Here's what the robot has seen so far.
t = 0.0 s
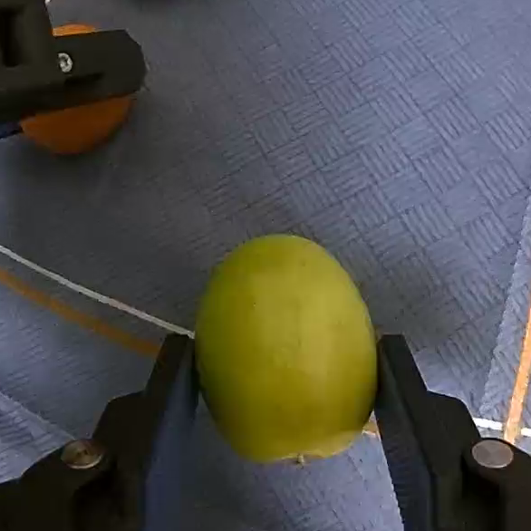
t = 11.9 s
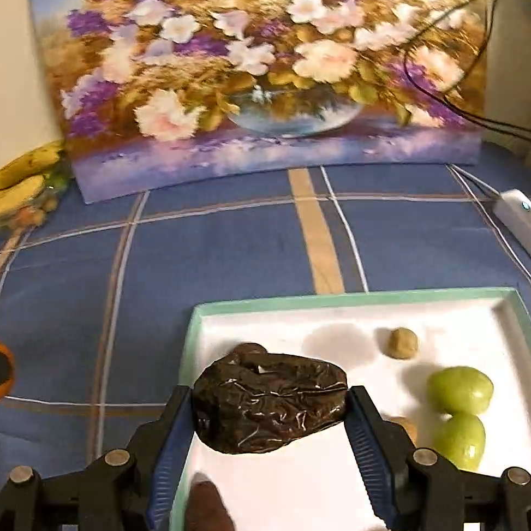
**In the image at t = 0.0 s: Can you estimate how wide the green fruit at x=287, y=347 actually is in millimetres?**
36 millimeters

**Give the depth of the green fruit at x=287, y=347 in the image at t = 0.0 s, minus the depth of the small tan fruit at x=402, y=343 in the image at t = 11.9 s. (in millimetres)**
-139 millimeters

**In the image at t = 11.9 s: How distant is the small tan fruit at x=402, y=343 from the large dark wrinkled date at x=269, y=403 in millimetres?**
163 millimeters

